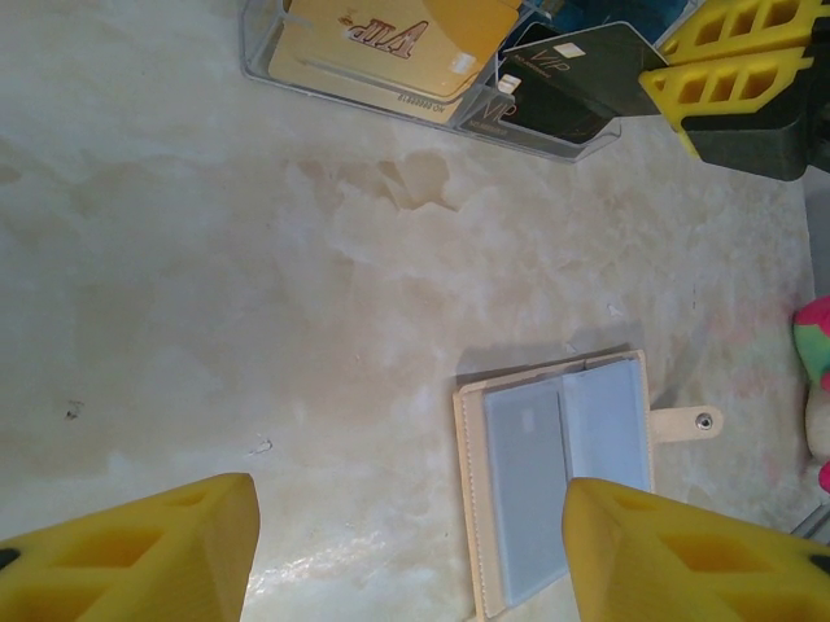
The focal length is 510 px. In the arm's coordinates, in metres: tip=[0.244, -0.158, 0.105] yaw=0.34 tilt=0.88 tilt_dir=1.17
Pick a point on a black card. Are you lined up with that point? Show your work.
Black card: pixel (594, 65)
Going straight down, the gripper lands at: (228, 453)
Gap right in the image ≈ 0.119 m
Gap up in the image ≈ 0.155 m
Image right, in the arm's axes = (cos(yaw), sin(yaw)) = (cos(0.34), sin(0.34)) = (0.943, 0.333)
Image up, in the arm's axes = (-sin(yaw), cos(yaw)) = (-0.333, 0.943)
Move = gap right × image right + gap up × image up = 0.119 × (0.943, 0.333) + 0.155 × (-0.333, 0.943) = (0.061, 0.186) m
Target = tip + move = (0.244, -0.158) + (0.061, 0.186) = (0.305, 0.028) m
Length of the move = √(0.061² + 0.186²) = 0.196 m
Lined up (within 0.02 m)? 0.196 ≥ 0.02, so no
